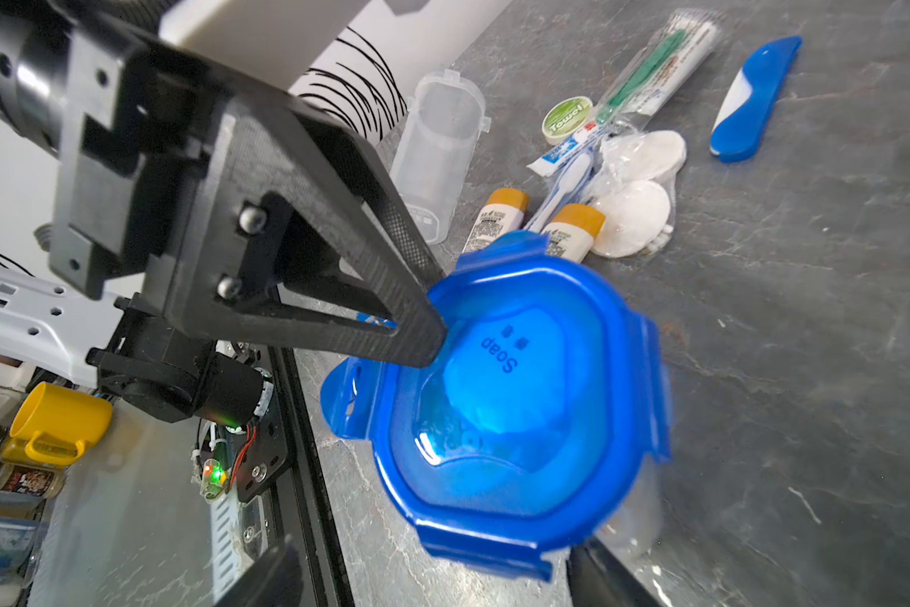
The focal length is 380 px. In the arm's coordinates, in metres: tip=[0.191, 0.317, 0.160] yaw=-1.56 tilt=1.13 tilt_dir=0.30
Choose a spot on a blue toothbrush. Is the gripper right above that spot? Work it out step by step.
Blue toothbrush: pixel (755, 99)
Going straight down, the gripper lands at: (444, 554)
Gap right in the image ≈ 0.174 m
Gap up in the image ≈ 0.261 m
Image right, in the arm's axes = (cos(yaw), sin(yaw)) = (cos(-1.56), sin(-1.56)) = (0.011, -1.000)
Image up, in the arm's axes = (-sin(yaw), cos(yaw)) = (1.000, 0.011)
Move = gap right · image right + gap up · image up = 0.174 · (0.011, -1.000) + 0.261 · (1.000, 0.011) = (0.263, -0.171) m
Target = tip + move = (0.191, 0.317) + (0.263, -0.171) = (0.454, 0.146) m
Length of the move = √(0.263² + (-0.171)²) = 0.314 m
Lined up (within 0.02 m)? 0.314 ≥ 0.02, so no
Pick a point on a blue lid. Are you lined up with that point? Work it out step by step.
Blue lid: pixel (501, 400)
Going straight down, the gripper lands at: (444, 554)
Gap right in the image ≈ 0.019 m
Gap up in the image ≈ 0.035 m
Image right, in the arm's axes = (cos(yaw), sin(yaw)) = (cos(-1.56), sin(-1.56)) = (0.011, -1.000)
Image up, in the arm's axes = (-sin(yaw), cos(yaw)) = (1.000, 0.011)
Move = gap right · image right + gap up · image up = 0.019 · (0.011, -1.000) + 0.035 · (1.000, 0.011) = (0.035, -0.019) m
Target = tip + move = (0.191, 0.317) + (0.035, -0.019) = (0.226, 0.298) m
Length of the move = √(0.035² + (-0.019)²) = 0.040 m
Lined up (within 0.02 m)? 0.040 ≥ 0.02, so no
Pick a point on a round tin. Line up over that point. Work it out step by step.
Round tin: pixel (568, 117)
Going straight down, the gripper lands at: (444, 554)
Gap right in the image ≈ 0.063 m
Gap up in the image ≈ 0.343 m
Image right, in the arm's axes = (cos(yaw), sin(yaw)) = (cos(-1.56), sin(-1.56)) = (0.011, -1.000)
Image up, in the arm's axes = (-sin(yaw), cos(yaw)) = (1.000, 0.011)
Move = gap right · image right + gap up · image up = 0.063 · (0.011, -1.000) + 0.343 · (1.000, 0.011) = (0.344, -0.059) m
Target = tip + move = (0.191, 0.317) + (0.344, -0.059) = (0.535, 0.258) m
Length of the move = √(0.344² + (-0.059)²) = 0.349 m
Lined up to begin with (within 0.02 m)? 0.349 ≥ 0.02, so no
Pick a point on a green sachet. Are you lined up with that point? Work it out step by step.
Green sachet: pixel (661, 70)
Going straight down, the gripper lands at: (444, 554)
Gap right in the image ≈ 0.132 m
Gap up in the image ≈ 0.313 m
Image right, in the arm's axes = (cos(yaw), sin(yaw)) = (cos(-1.56), sin(-1.56)) = (0.011, -1.000)
Image up, in the arm's axes = (-sin(yaw), cos(yaw)) = (1.000, 0.011)
Move = gap right · image right + gap up · image up = 0.132 · (0.011, -1.000) + 0.313 · (1.000, 0.011) = (0.314, -0.129) m
Target = tip + move = (0.191, 0.317) + (0.314, -0.129) = (0.505, 0.188) m
Length of the move = √(0.314² + (-0.129)²) = 0.339 m
Lined up (within 0.02 m)? 0.339 ≥ 0.02, so no
